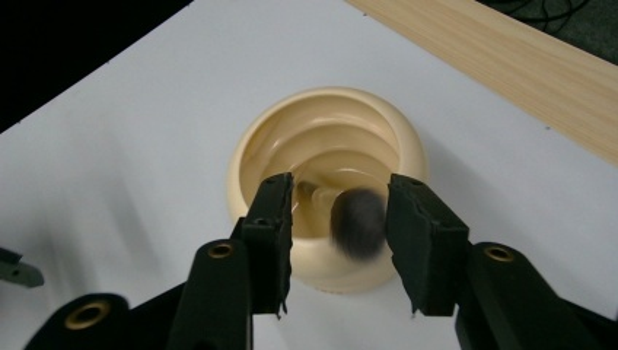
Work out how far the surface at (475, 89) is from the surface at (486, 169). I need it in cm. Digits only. 7.4
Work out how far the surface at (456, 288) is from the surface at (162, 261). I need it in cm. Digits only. 25.0
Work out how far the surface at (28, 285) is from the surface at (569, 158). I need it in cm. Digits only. 36.6
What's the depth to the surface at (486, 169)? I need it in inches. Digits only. 9.1
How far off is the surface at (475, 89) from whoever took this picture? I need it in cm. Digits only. 26.1
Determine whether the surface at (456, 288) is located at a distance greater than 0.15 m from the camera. No.
